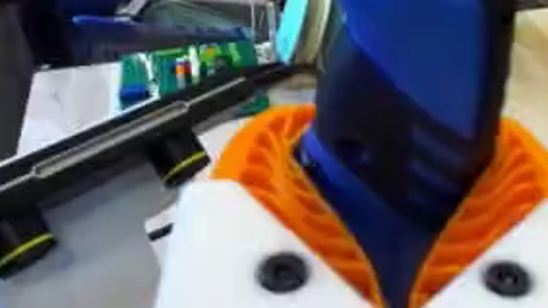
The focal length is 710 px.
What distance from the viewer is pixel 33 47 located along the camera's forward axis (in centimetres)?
157.6

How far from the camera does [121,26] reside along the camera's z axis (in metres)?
1.144

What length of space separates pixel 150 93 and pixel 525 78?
0.435m

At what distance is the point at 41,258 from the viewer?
0.249 meters

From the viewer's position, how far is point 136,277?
255mm

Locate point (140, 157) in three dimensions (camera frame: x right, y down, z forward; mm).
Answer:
(-47, 1, 267)

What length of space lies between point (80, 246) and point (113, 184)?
2.4 centimetres

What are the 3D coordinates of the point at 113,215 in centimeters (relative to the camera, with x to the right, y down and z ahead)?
(-5.5, 2.1, 26.2)

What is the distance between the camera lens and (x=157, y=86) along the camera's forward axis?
0.831 m

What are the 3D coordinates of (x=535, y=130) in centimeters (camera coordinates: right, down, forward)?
(27.9, -2.3, 72.8)

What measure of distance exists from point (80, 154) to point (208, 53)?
63.6 centimetres

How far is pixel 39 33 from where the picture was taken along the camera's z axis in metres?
1.593

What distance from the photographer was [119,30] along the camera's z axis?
1.148 m

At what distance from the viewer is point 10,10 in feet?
4.839

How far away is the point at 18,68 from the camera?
149.2 centimetres
